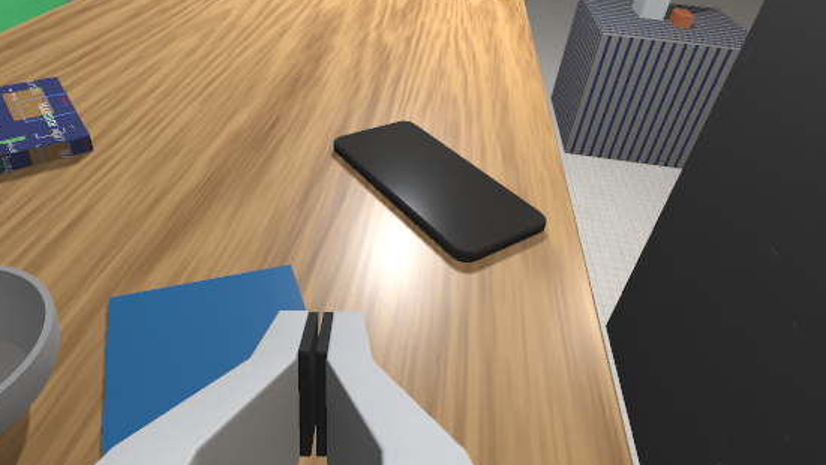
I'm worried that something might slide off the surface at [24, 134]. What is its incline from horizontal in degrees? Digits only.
13

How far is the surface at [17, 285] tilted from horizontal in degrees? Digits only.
85

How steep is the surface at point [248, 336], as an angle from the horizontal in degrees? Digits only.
0

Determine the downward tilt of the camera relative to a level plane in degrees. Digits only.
38

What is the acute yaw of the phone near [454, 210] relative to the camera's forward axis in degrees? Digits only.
42

